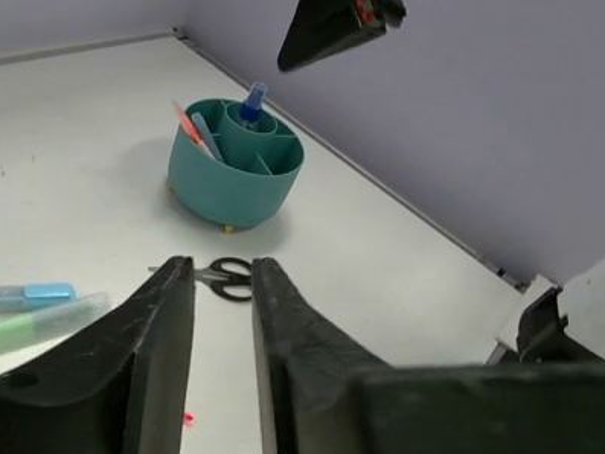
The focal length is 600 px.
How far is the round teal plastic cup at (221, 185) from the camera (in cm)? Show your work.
Physical span ≈ 11.0 cm
Opposite edges: (207, 218), (248, 128)
Apparent span = √((248 - 207)² + (218 - 128)²) = 99 px
Distance from the camera = focal length · physical span / apparent span = 600 · 11.0 / 99 = 66.7 cm
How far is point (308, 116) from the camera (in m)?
1.00
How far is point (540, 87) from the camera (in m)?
0.76
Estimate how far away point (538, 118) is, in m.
0.78
